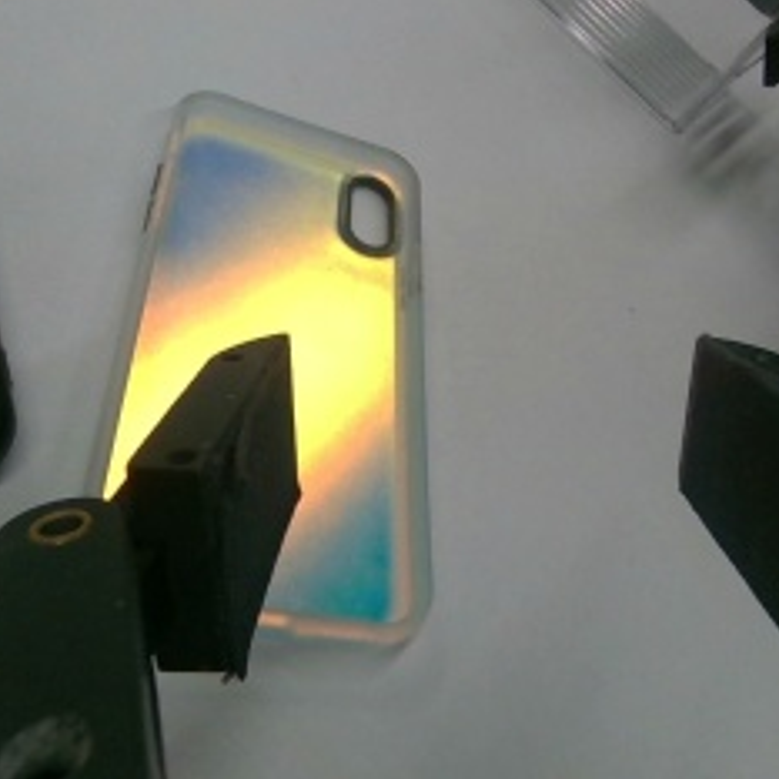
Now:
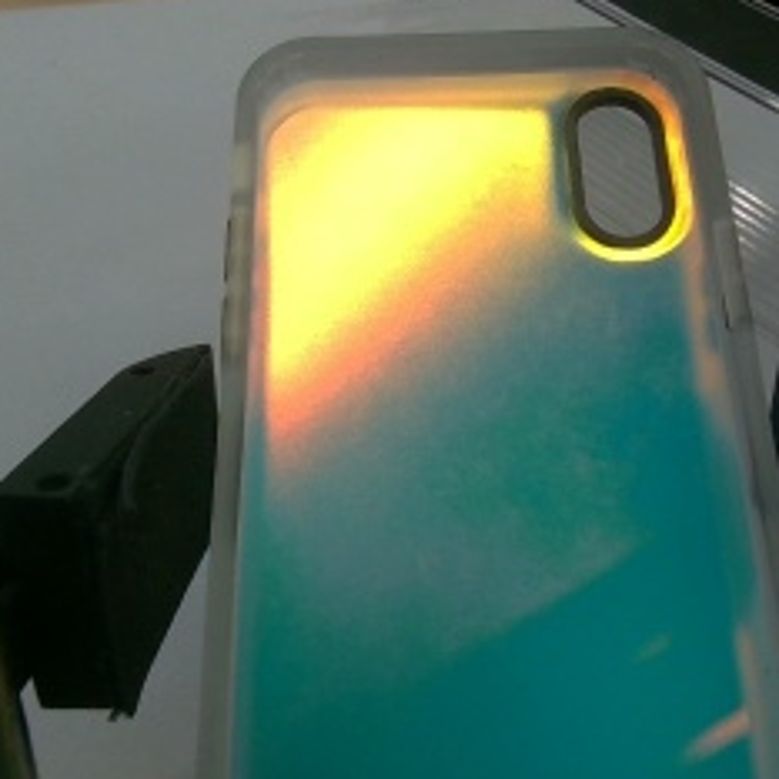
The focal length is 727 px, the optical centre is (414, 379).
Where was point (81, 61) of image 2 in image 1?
out of view
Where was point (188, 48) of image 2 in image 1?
out of view
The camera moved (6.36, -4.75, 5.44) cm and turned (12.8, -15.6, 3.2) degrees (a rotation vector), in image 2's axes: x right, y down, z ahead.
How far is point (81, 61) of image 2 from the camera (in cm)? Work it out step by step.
Same point in image 1: out of view, so can't triangulate
Depth by eye ≈ 30.3 cm
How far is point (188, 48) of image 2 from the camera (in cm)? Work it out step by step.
Same point in image 1: out of view, so can't triangulate
Depth by eye ≈ 33.0 cm
